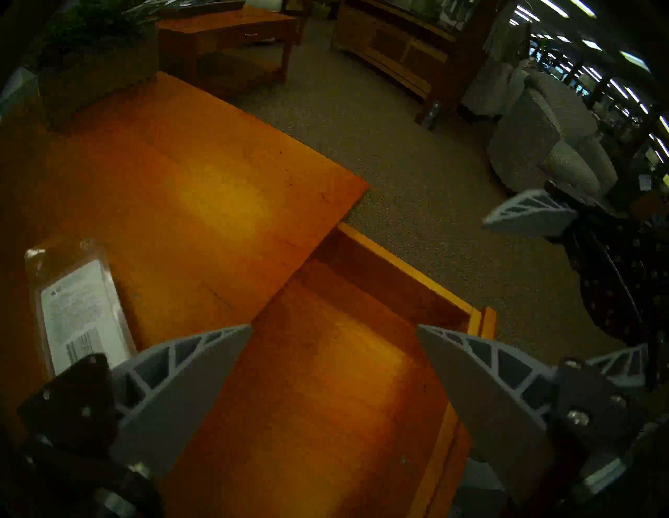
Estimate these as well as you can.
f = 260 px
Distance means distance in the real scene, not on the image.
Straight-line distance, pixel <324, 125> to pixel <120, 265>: 1621mm.
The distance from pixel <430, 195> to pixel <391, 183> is 240mm.
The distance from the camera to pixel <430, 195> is 1429mm.
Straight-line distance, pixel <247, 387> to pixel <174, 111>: 352mm.
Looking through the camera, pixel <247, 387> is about 245mm away.
